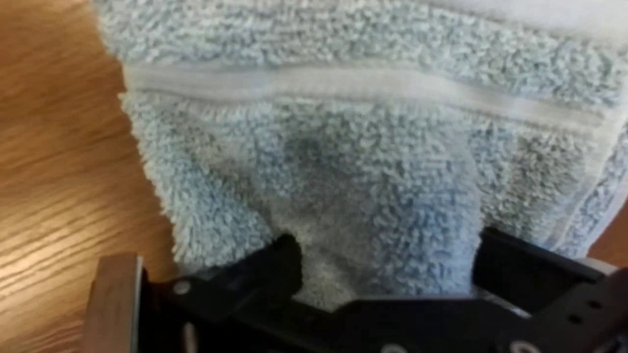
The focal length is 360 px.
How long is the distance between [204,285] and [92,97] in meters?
0.07

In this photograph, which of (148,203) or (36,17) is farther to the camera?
(148,203)

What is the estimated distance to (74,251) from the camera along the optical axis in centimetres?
13.3

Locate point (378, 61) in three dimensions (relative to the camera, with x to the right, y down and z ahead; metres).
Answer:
(0.018, -0.033, 0.102)

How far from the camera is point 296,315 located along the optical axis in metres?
0.08

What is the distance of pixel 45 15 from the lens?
0.10m

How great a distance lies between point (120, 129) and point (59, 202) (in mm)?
36

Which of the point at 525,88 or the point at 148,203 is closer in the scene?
the point at 525,88

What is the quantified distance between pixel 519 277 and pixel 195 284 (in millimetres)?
97

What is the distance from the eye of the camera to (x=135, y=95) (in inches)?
4.24

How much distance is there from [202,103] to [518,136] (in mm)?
97

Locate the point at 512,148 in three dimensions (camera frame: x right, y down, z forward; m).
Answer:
(0.063, -0.009, 0.114)

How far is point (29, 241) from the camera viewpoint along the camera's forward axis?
0.428ft

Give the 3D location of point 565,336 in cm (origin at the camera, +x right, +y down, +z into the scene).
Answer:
(5.1, 3.2, 7.3)

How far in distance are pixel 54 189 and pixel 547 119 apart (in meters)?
0.16

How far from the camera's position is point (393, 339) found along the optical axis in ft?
0.23

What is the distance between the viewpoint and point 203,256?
114 millimetres

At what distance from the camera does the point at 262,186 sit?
0.12m

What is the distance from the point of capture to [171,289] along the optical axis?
9.4 centimetres

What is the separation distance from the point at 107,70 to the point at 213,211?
0.05 m
